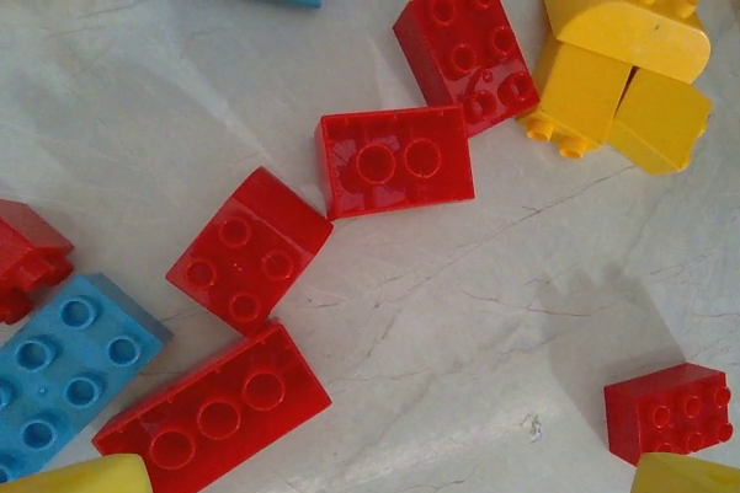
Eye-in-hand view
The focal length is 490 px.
Looking at this image, is the blue brick located at <67, 369> placed to the right or the left of the small red brick located at <666, 410>?
Answer:
Left.
If the gripper moves 3.8 centimetres forward, will its fingertips undershoot the small red brick located at <666, 410>? Answer yes or no.
Answer:
Yes.
